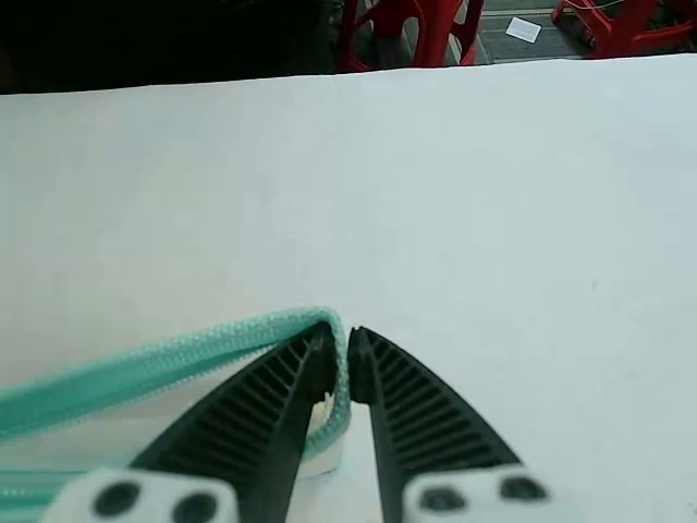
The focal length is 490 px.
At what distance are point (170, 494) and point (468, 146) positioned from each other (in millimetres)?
323

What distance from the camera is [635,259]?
1.100 ft

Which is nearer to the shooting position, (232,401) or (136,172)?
(232,401)

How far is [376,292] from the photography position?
1.029 feet

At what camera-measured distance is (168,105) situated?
34.9 cm

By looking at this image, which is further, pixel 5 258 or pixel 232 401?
pixel 5 258

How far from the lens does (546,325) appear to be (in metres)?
0.315

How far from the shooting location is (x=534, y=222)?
33.9 cm

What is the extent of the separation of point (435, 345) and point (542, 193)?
0.447 ft

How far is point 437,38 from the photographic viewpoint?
3.639 ft

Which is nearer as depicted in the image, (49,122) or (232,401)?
(232,401)

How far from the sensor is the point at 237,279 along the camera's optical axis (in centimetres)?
31.0

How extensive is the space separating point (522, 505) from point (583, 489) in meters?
0.255

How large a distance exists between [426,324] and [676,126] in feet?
0.833

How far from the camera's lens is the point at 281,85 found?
0.361 meters

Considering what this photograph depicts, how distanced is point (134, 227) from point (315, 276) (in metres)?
0.121

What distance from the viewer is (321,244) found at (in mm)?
322

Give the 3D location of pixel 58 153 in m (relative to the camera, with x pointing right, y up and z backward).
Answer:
(-0.203, 0.073, -0.331)

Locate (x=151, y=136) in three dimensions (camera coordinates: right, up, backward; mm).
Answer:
(-144, 86, -340)

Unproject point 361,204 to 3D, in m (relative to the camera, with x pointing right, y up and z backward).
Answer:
(0.001, 0.039, -0.333)
